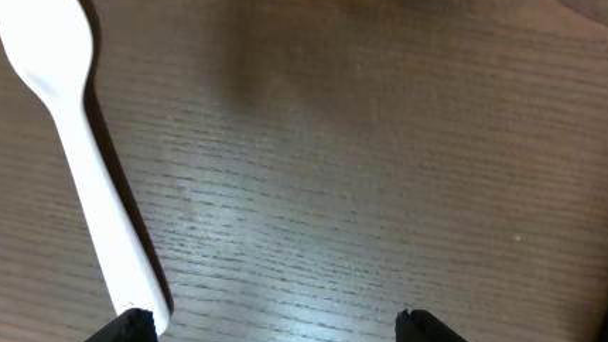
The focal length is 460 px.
I need to know: is the spot at (112, 301) over 0.1 m from the camera? (yes/no)
yes
Estimate how far from the lens the table seen at (282, 270) is. A rough figure will do. Answer 'unknown' if you can't see it.
0.20 m
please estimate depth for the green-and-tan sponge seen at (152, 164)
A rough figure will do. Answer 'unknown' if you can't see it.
unknown
